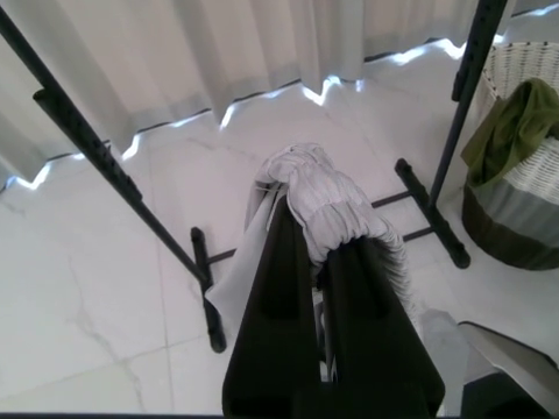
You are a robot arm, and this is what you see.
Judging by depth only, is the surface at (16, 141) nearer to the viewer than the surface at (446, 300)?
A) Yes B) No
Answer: B) No
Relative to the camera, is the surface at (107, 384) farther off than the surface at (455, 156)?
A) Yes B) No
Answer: B) No
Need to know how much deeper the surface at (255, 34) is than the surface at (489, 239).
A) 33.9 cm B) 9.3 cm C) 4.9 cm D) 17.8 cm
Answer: A) 33.9 cm
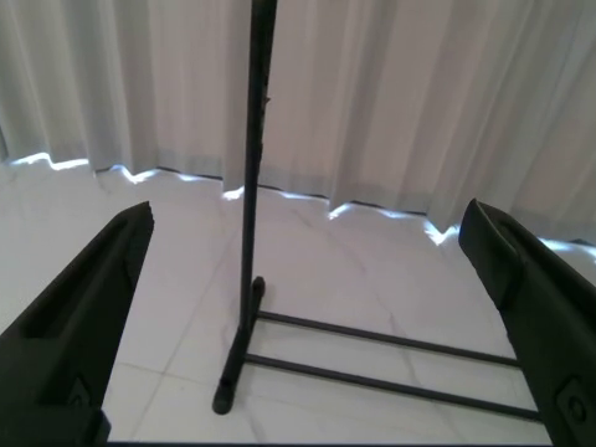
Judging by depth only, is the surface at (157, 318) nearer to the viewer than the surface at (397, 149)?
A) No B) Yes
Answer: B) Yes
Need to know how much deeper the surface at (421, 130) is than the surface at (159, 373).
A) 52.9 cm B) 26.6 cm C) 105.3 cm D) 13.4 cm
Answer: A) 52.9 cm
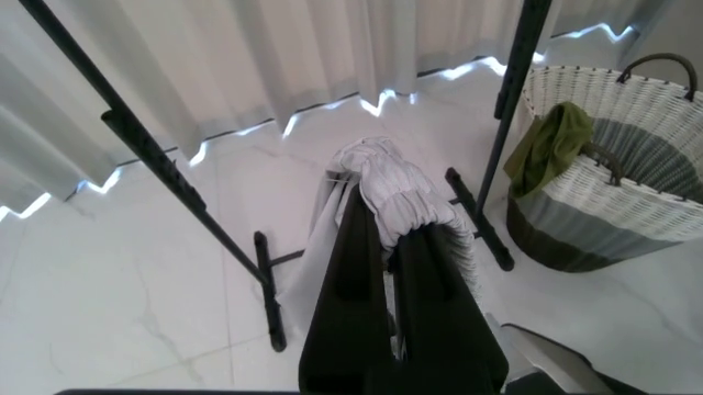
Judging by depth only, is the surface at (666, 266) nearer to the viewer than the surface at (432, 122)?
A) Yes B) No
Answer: A) Yes
